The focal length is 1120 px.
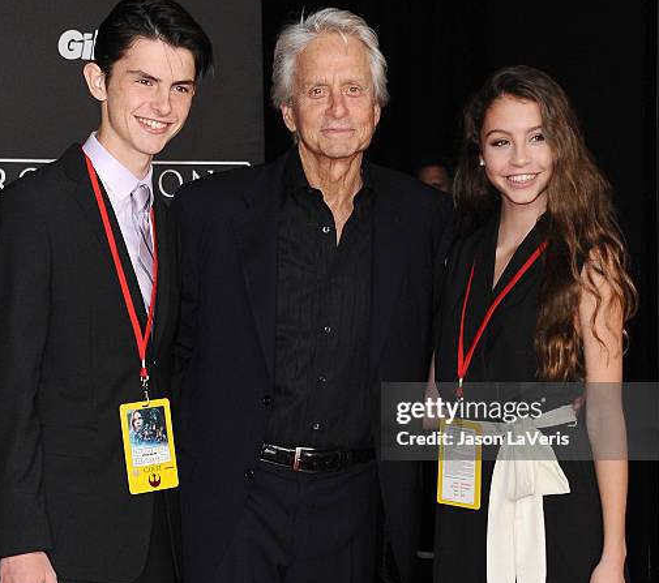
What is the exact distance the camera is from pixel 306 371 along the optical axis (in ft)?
7.98

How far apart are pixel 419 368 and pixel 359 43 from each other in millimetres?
757

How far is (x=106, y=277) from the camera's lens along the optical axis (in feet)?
6.90

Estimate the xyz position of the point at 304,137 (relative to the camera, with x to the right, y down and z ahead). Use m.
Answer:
(-0.06, -0.35, 2.54)

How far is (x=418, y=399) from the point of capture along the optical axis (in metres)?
2.58

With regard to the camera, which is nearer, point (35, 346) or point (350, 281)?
point (35, 346)

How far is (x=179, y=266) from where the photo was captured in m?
2.42

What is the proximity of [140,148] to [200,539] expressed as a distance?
850 mm

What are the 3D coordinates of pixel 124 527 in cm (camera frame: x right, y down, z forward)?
(-39, 45, 213)

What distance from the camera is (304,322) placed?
245 cm

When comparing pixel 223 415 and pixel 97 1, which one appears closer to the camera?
pixel 223 415

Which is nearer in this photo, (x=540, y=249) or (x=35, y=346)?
(x=35, y=346)

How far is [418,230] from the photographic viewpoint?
8.56 ft

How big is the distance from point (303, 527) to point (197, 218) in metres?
0.72

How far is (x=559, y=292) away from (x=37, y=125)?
1.79 metres

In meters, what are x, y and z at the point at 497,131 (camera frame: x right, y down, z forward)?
(0.37, -0.35, 2.47)

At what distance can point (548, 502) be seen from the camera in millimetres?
2332

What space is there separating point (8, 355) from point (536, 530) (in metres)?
1.11

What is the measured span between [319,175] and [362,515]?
2.54 ft

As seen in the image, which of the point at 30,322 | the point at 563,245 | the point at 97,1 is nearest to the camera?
the point at 30,322

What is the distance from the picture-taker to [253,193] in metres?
2.55

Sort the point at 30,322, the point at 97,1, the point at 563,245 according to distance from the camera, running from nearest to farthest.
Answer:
the point at 30,322 < the point at 563,245 < the point at 97,1

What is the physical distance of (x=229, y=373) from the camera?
243 centimetres
